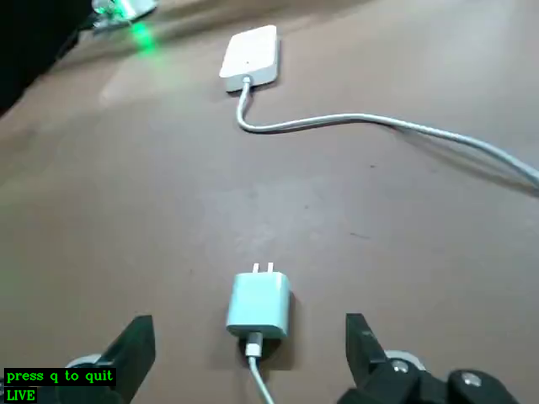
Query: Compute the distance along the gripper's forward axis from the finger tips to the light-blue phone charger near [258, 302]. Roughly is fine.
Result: The light-blue phone charger near [258, 302] is 3 inches ahead.
